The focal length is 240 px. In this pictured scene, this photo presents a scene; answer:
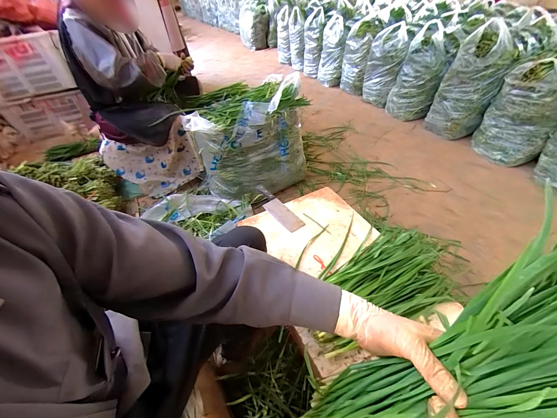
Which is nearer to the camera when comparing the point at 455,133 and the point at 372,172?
the point at 372,172

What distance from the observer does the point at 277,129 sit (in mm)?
1098

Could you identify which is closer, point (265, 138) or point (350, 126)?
point (265, 138)

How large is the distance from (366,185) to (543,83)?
1.026 meters

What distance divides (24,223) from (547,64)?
2030mm

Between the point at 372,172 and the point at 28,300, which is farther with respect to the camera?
the point at 372,172

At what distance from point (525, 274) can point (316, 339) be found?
423mm

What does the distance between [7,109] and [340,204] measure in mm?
2556

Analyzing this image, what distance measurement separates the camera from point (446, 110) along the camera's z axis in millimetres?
1682

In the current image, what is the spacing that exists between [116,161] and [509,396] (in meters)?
1.675

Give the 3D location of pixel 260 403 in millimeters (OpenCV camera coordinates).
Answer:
(-53, 570, 697)

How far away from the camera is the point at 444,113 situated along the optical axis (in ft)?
5.572

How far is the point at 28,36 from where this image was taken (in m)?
1.568

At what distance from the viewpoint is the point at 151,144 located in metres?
1.285

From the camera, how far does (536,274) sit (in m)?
0.224

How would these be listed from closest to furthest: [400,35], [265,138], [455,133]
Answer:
[265,138] → [455,133] → [400,35]

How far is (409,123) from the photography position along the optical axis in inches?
77.89

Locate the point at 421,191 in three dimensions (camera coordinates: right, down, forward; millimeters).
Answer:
(829, -104, 1379)

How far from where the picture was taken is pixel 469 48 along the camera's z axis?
4.920ft

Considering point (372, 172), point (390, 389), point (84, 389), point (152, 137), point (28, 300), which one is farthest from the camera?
point (372, 172)

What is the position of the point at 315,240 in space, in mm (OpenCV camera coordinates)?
(119, 103, 765)

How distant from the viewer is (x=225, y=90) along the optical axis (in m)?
1.521

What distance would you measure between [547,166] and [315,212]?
1.488 metres
